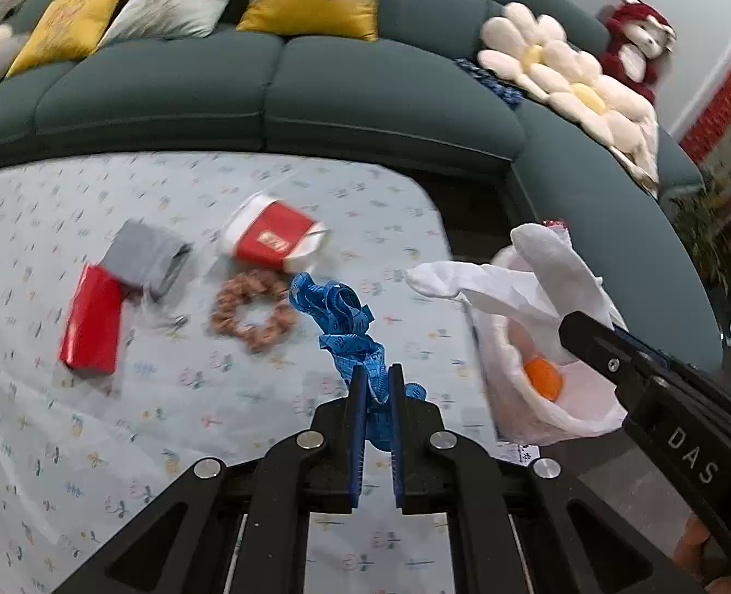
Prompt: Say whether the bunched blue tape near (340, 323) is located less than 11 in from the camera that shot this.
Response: Yes

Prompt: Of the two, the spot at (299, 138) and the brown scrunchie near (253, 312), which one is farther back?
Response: The spot at (299, 138)

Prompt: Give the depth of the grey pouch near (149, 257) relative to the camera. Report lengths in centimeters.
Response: Roughly 26.5 cm

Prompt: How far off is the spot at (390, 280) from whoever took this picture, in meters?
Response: Roughly 0.345 m

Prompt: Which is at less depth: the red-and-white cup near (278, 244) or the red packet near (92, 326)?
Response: The red packet

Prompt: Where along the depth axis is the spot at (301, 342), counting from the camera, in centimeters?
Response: Roughly 28.8 cm

